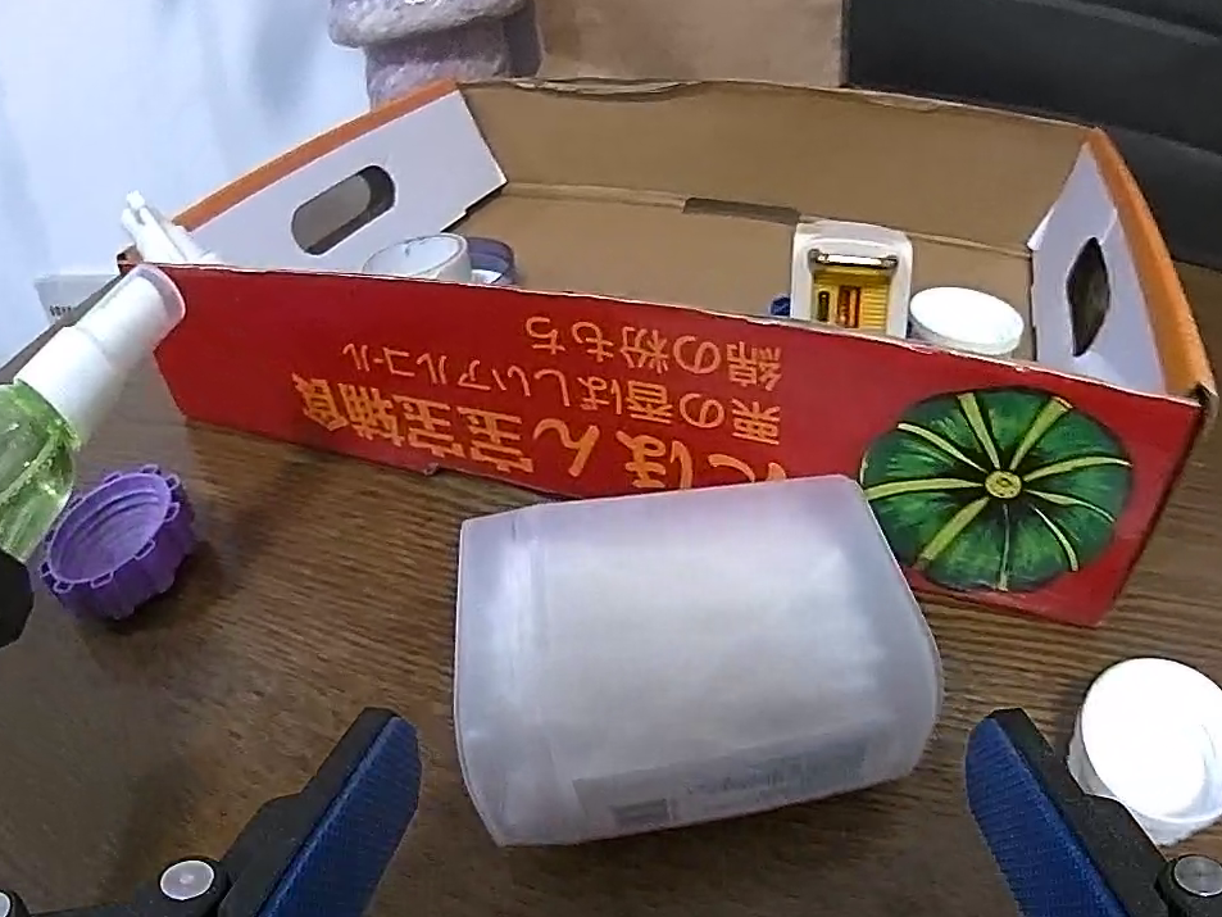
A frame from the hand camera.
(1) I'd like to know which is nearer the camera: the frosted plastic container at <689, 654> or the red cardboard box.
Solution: The frosted plastic container
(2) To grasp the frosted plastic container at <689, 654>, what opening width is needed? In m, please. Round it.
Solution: 0.08 meters
